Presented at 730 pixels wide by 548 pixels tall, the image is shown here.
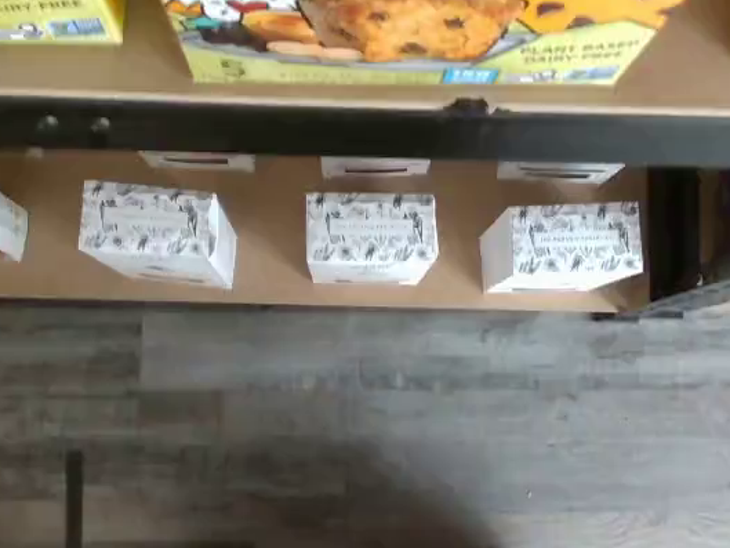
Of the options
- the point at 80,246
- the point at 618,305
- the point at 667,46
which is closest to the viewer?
the point at 667,46

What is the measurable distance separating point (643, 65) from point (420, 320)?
28.38 inches

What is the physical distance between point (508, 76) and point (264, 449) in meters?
0.769

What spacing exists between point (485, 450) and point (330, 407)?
19.2 centimetres

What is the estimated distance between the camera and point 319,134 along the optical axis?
1.117 ft

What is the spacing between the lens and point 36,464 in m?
0.985

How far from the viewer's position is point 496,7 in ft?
0.798

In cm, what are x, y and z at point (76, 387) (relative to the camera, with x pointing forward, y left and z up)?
(99.9, 34.7, -13.6)

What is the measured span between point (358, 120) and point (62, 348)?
2.574 ft

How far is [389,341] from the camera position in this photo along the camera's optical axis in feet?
3.327

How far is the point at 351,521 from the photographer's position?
98.2cm

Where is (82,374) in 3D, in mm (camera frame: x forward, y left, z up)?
(1002, 341, -121)

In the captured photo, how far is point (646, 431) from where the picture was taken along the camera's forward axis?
1.002 meters

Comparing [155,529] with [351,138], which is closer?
[351,138]

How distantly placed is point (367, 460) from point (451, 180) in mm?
346

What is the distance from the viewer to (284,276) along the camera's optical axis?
3.123ft

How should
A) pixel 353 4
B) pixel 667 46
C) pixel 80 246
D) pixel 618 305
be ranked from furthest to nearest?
pixel 618 305 > pixel 80 246 > pixel 667 46 > pixel 353 4

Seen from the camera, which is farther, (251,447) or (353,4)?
(251,447)

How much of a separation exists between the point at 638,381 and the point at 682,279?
0.169 meters

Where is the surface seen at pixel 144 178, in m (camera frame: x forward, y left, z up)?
(0.973, 0.258, 0.111)

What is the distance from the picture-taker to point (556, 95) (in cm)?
30.6

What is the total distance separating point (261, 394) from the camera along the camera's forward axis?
1002mm
